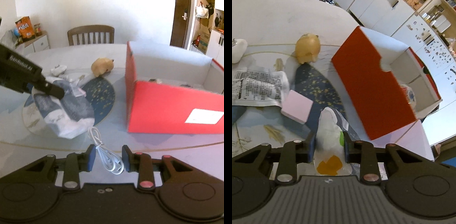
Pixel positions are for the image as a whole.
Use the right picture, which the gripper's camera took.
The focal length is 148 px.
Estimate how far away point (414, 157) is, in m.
0.076
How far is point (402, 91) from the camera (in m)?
0.214
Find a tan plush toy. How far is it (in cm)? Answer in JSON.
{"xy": [308, 48], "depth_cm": 25.9}
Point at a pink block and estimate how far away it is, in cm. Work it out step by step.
Pixel: (297, 108)
Edge pixels: (284, 101), (309, 113)
Span in the image = √((309 - 284)² + (113 - 101)²) = 28 px
True span ≈ 4.3 cm
Depth = focal length × true span / span in the image = 148 × 4.3 / 28 = 22.7 cm
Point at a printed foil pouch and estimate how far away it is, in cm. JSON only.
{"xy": [255, 88], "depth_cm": 19.4}
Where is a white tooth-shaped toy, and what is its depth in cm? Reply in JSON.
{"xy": [232, 50], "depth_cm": 19.4}
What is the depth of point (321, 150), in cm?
13.2
